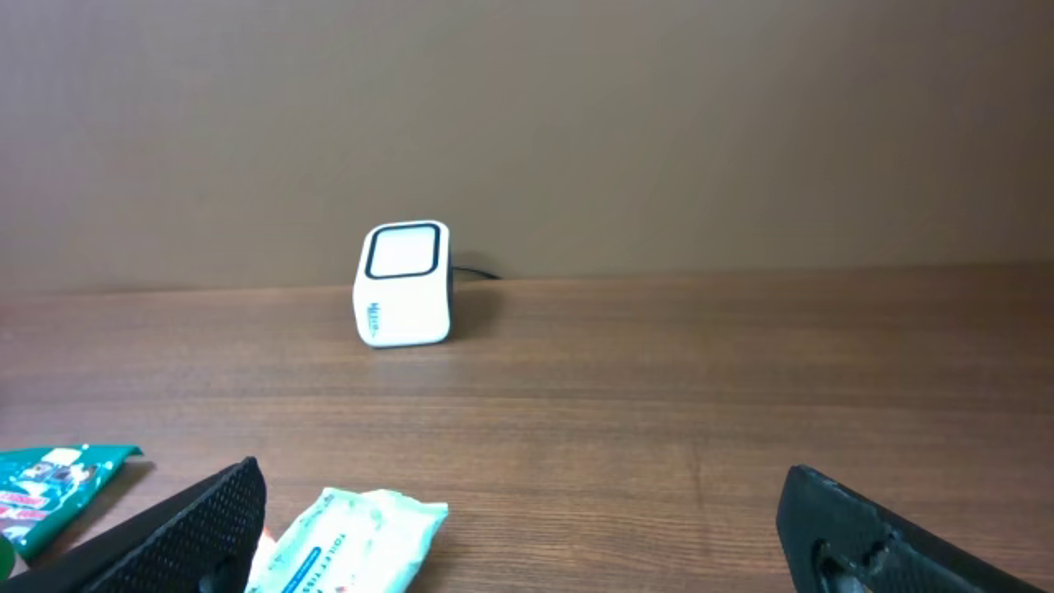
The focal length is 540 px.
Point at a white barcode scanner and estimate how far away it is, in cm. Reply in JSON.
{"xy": [404, 280], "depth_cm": 50.8}
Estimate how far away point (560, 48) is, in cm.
52.7
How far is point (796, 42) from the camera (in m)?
0.505
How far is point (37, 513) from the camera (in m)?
0.333
